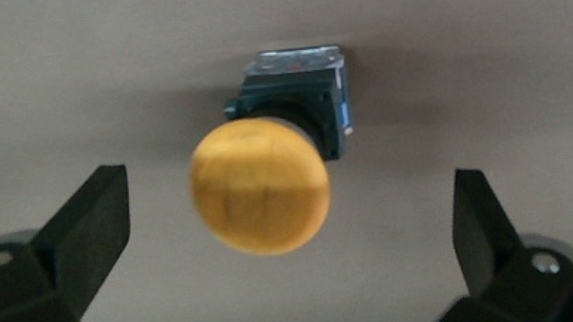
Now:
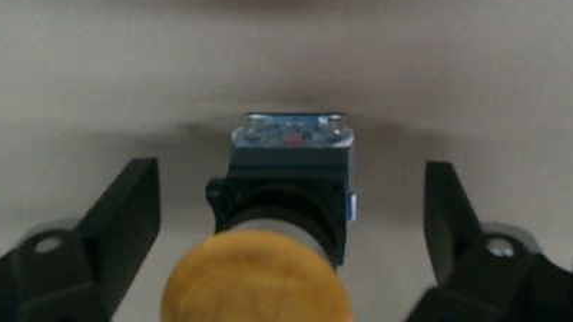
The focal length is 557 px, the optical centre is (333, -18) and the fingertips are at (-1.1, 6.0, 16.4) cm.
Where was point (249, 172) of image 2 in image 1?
[258, 91]
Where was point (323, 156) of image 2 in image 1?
[316, 76]
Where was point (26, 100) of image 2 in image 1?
[86, 60]
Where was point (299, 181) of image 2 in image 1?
[295, 94]
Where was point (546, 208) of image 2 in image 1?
[527, 110]
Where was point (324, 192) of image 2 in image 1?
[316, 101]
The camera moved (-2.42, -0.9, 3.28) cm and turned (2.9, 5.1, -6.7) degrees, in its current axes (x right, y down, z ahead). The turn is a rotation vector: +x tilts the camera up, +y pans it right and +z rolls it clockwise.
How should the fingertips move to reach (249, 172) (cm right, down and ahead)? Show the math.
In image 1: (258, 91)
Lens distortion: small
With the camera's turn undone = (258, 91) rotated by (-2.9, -5.1, 6.7) degrees = (191, 110)
Parallax in y = 110 - 172 = -62 px
Pixels from centre = 110 - (-18) = 128 px
Depth = (focal length * move down - pixels from centre * move ahead) / parallax = (557 * (-0.9) - 128 * 3.28) / (-62) = (-501.3 - 419.84) / (-62) = -921.14 / (-62) = 14.9 cm
Right of the camera = (x - centre x) * depth / focal length = (249 - 333) * 14.9 / 557 = -2.2 cm
Down from the camera = (y - centre y) * depth / focal length = (172 - (-18)) * 14.9 / 557 = 5.1 cm
From the fingertips = (right, down, depth) - fingertips = (-2.2, 5.1, 14.9) - (-1.1, 6.0, 16.4) = (-1.1, -0.9, -1.5) cm
Is that point where the fingertips would close? maybe
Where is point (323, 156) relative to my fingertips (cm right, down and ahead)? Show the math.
In image 1: (316, 76)
Lens distortion: small
With the camera's turn undone = (316, 76) rotated by (-2.9, -5.1, 6.7) degrees = (253, 100)
Parallax in x = 253 - 323 = -70 px
Pixels from centre = 253 - 333 = -80 px
Depth = (focal length * move right - pixels from centre * move ahead) / parallax = (557 * (-2.42) - (-80) * 3.28) / (-70) = (-1347.94 - (-262.4)) / (-70) = -1085.54 / (-70) = 15.5 cm
Right of the camera = (x - centre x) * depth / focal length = (323 - 333) * 15.5 / 557 = -0.3 cm
Down from the camera = (y - centre y) * depth / focal length = (156 - (-18)) * 15.5 / 557 = 4.8 cm
From the fingertips = (right, down, depth) - fingertips = (-0.3, 4.8, 15.5) - (-1.1, 6.0, 16.4) = (0.8, -1.2, -0.9) cm
Is that point where the fingertips would close? maybe
